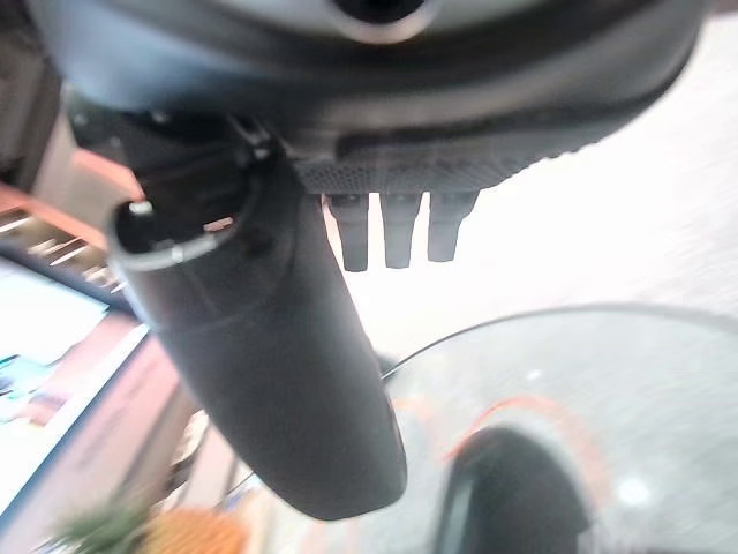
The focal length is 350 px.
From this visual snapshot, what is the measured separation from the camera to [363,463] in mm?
79

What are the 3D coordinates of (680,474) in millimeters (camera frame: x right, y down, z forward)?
(133, 80, 147)

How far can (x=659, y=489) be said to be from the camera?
151 millimetres

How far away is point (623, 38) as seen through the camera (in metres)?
0.04

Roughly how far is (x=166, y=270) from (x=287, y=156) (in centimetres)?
2.7

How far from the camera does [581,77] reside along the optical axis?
0.05 m

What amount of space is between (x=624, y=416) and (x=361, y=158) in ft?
0.64

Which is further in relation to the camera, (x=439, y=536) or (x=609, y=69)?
(x=439, y=536)

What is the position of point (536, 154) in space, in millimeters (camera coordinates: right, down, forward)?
(30, -24, 62)

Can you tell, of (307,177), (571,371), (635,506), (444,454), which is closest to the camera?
(307,177)

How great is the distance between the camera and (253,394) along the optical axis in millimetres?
65

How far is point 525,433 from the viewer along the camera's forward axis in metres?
0.22

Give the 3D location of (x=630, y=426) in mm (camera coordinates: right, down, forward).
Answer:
(130, 69, 173)

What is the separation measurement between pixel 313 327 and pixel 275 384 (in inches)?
0.52

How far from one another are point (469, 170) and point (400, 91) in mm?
25

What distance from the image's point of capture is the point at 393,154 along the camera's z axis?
0.202 feet

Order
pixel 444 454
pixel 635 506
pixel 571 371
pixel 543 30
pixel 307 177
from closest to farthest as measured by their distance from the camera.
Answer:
pixel 543 30, pixel 307 177, pixel 635 506, pixel 571 371, pixel 444 454

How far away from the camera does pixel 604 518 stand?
162 millimetres

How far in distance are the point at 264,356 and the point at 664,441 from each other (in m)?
0.19

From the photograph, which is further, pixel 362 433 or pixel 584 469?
pixel 584 469

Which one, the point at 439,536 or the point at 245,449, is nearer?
the point at 245,449

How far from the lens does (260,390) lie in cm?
6.5

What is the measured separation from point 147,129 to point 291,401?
0.168ft
